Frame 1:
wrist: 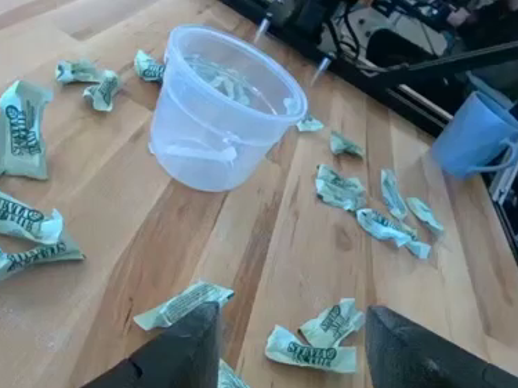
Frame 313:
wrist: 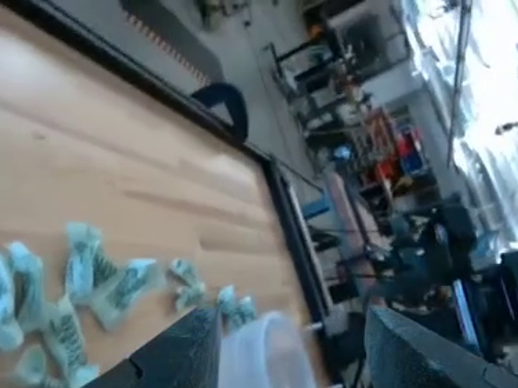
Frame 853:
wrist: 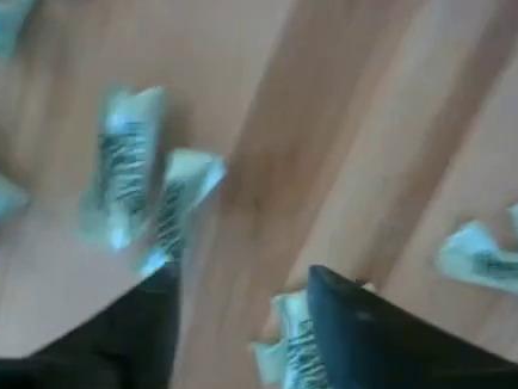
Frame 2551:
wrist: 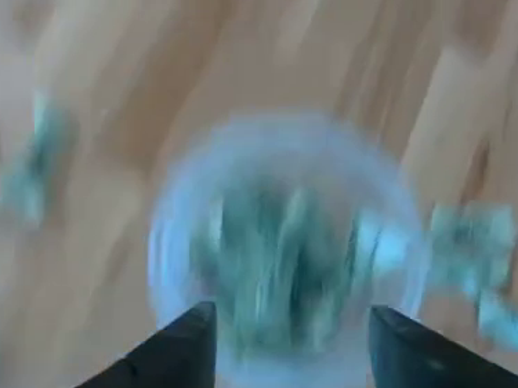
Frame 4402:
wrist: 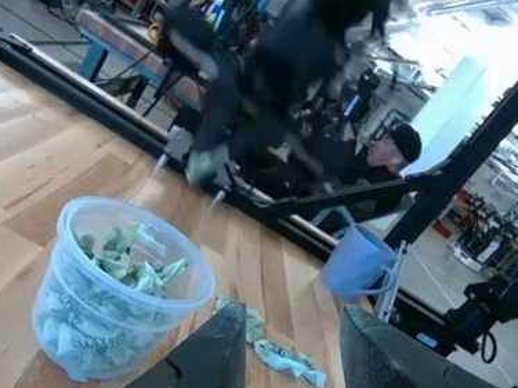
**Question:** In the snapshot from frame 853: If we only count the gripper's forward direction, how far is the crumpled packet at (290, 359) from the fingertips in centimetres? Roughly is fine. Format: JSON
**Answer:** {"answer_cm": 4}

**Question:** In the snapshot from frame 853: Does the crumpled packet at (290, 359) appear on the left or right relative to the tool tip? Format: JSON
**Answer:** {"answer": "right"}

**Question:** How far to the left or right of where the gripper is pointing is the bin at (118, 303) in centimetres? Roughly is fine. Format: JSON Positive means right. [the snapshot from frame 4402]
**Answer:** {"right_cm": -9}

